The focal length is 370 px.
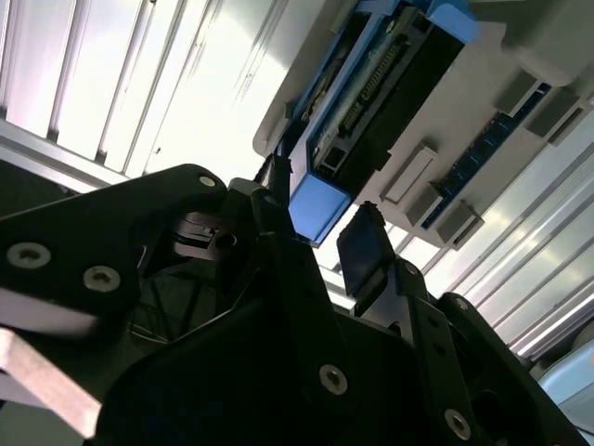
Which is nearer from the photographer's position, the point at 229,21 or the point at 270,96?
the point at 229,21

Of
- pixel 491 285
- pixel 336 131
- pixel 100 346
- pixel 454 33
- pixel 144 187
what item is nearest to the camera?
pixel 100 346

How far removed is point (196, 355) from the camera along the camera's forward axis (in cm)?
6.5

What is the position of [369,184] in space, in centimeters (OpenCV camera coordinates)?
(6.4, -3.1, 31.5)

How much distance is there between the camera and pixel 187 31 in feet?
0.866

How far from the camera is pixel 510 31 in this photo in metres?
0.144

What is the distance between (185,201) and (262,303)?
0.109ft

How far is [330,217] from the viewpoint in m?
0.156

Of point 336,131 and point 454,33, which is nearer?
point 454,33

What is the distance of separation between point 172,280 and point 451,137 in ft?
4.056

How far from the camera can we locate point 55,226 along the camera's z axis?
70 mm

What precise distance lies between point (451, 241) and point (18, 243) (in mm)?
316

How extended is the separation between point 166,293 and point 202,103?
1.207m

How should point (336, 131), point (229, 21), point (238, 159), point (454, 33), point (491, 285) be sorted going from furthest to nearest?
point (491, 285) > point (238, 159) > point (229, 21) > point (336, 131) > point (454, 33)

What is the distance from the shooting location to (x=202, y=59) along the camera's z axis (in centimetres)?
27.4

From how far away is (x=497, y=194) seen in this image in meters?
0.331

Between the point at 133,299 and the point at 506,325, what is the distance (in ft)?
1.486

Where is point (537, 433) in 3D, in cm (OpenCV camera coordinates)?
(5.3, 4.6, 7.9)

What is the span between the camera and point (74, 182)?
1.051 feet

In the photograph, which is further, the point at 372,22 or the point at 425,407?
the point at 372,22

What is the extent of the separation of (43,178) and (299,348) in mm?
346

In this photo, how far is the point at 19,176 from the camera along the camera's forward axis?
0.323 metres

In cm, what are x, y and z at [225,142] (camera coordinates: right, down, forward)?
(-5.8, -6.5, 30.7)
